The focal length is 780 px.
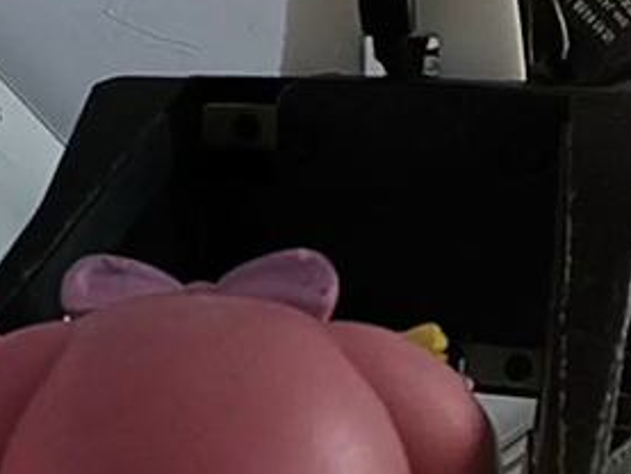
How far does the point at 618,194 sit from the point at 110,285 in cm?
6.6

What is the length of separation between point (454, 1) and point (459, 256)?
5.0 cm

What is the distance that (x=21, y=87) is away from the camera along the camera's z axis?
72.5cm

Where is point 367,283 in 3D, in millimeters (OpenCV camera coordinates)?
(10, 9, 149)

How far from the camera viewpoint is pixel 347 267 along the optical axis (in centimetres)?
14.7

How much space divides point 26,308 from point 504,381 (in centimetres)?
9.6

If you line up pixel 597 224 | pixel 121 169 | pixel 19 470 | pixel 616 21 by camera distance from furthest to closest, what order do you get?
pixel 616 21 > pixel 121 169 > pixel 597 224 > pixel 19 470

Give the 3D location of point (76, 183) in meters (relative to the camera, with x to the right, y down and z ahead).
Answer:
(-0.036, -0.008, 0.113)

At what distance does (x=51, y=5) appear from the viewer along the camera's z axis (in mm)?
698

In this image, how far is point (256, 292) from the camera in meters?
0.079

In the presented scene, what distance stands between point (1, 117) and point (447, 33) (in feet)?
1.892

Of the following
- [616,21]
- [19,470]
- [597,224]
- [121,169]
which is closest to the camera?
[19,470]

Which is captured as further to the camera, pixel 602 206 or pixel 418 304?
pixel 418 304

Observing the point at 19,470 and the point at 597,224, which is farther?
the point at 597,224

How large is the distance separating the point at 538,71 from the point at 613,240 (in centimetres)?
11.5

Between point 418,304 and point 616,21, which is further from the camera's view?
point 616,21

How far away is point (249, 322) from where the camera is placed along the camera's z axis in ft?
0.209

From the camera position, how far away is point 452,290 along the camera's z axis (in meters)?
0.147

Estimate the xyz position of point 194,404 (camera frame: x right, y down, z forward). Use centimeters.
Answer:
(-0.9, 1.3, 5.9)

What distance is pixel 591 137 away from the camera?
110 mm

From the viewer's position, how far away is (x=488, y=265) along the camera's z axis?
0.143m

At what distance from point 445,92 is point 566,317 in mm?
59

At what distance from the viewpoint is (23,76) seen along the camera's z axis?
721 millimetres
